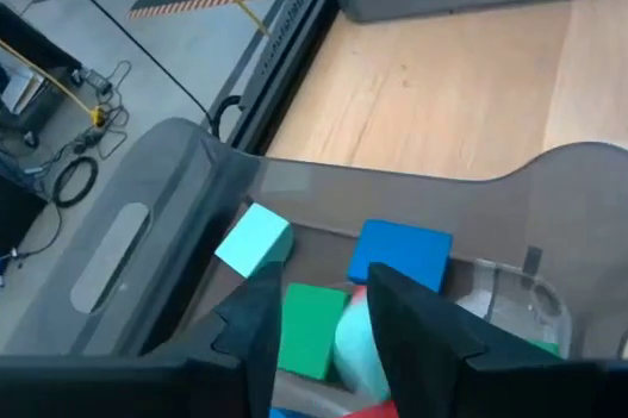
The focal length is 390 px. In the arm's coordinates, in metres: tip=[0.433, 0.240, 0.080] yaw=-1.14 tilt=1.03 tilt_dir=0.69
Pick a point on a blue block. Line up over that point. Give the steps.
Blue block: at (402, 253)
Spot straight below the gripper: (370, 342)
Offset right in the picture ≈ 0.018 m
Offset up in the picture ≈ 0.034 m
Picture right, in the arm's axes = (cos(yaw), sin(yaw)) = (cos(-1.14), sin(-1.14)) = (0.418, -0.909)
Picture up, in the arm's axes = (-sin(yaw), cos(yaw)) = (0.909, 0.418)
Move = offset right × picture right + offset up × picture up = 0.018 × (0.418, -0.909) + 0.034 × (0.909, 0.418) = (0.038, -0.002) m
Target = tip + move = (0.433, 0.240) + (0.038, -0.002) = (0.471, 0.238) m
Distance to move = √(0.038² + (-0.002)²) = 0.038 m
Lined up to begin with (within 0.02 m)? 0.038 ≥ 0.02, so no
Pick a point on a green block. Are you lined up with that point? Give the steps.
Green block: at (309, 330)
Spot straight below the gripper: (370, 342)
Offset right in the picture ≈ -0.027 m
Offset up in the picture ≈ 0.009 m
Picture right, in the arm's axes = (cos(yaw), sin(yaw)) = (cos(-1.14), sin(-1.14)) = (0.418, -0.909)
Picture up, in the arm's axes = (-sin(yaw), cos(yaw)) = (0.909, 0.418)
Move = offset right × picture right + offset up × picture up = -0.027 × (0.418, -0.909) + 0.009 × (0.909, 0.418) = (-0.003, 0.028) m
Target = tip + move = (0.433, 0.240) + (-0.003, 0.028) = (0.430, 0.268) m
Distance to move = √((-0.003)² + 0.028²) = 0.028 m
Lined up (within 0.02 m)? 0.028 ≥ 0.02, so no
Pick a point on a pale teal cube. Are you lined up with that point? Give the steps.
Pale teal cube: at (253, 239)
Spot straight below the gripper: (370, 342)
Offset right in the picture ≈ -0.056 m
Offset up in the picture ≈ 0.061 m
Picture right, in the arm's axes = (cos(yaw), sin(yaw)) = (cos(-1.14), sin(-1.14)) = (0.418, -0.909)
Picture up, in the arm's axes = (-sin(yaw), cos(yaw)) = (0.909, 0.418)
Move = offset right × picture right + offset up × picture up = -0.056 × (0.418, -0.909) + 0.061 × (0.909, 0.418) = (0.032, 0.076) m
Target = tip + move = (0.433, 0.240) + (0.032, 0.076) = (0.465, 0.316) m
Distance to move = √(0.032² + 0.076²) = 0.082 m
Lined up (within 0.02 m)? 0.082 ≥ 0.02, so no
